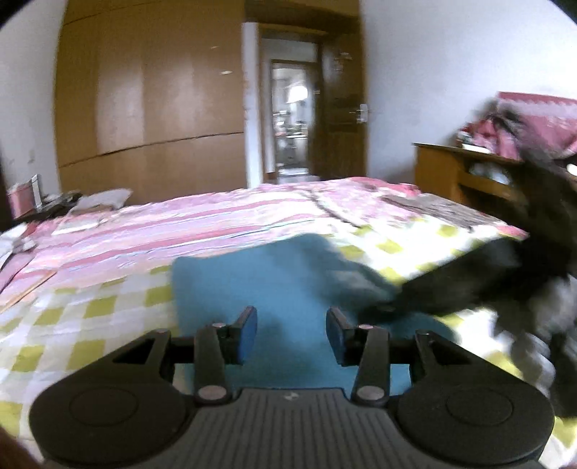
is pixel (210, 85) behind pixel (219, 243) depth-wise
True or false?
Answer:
true
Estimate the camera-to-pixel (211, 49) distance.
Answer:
Roughly 169.5 cm.
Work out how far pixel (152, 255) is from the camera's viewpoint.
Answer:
About 55.8 cm.
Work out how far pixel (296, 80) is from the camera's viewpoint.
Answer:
I'd say 379.1 cm.
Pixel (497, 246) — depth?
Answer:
12.1 cm from the camera.
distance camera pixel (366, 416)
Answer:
5.1 cm, roughly.
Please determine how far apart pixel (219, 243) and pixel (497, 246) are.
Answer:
Best guess: 56.2 cm.
